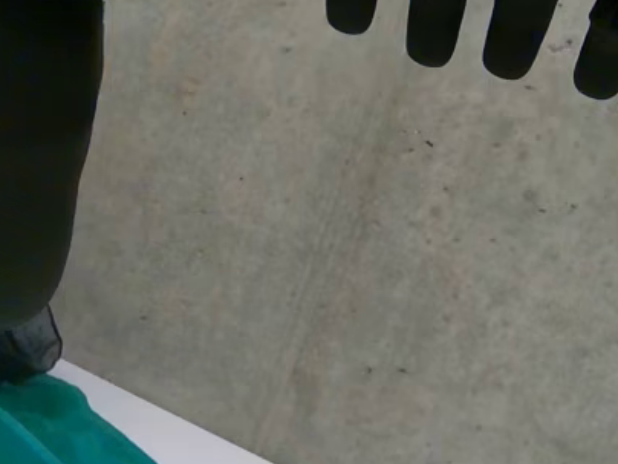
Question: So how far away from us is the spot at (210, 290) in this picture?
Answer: Somewhere near 77.8 centimeters.

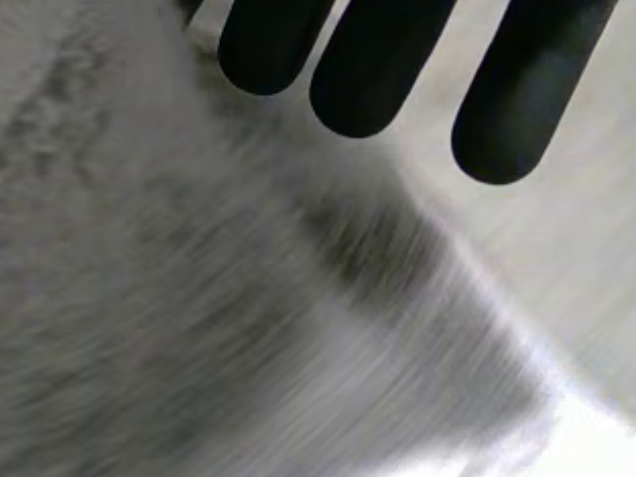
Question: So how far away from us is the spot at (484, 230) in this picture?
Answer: Somewhere near 55.8 centimeters.

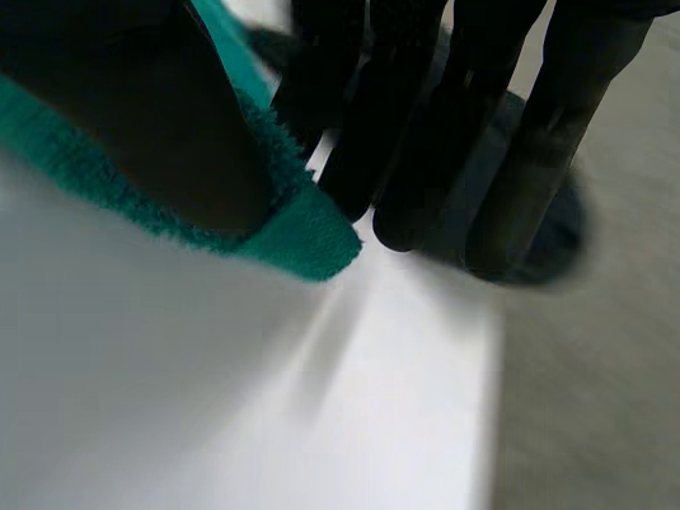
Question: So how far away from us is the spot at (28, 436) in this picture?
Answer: Somewhere near 11.1 centimeters.

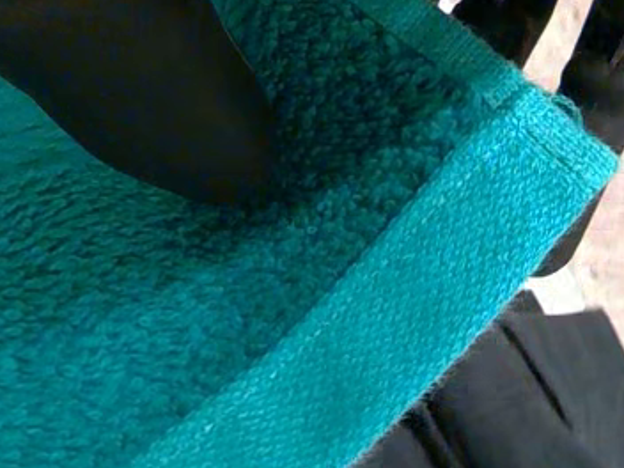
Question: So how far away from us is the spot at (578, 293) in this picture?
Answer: Somewhere near 58.9 centimeters.

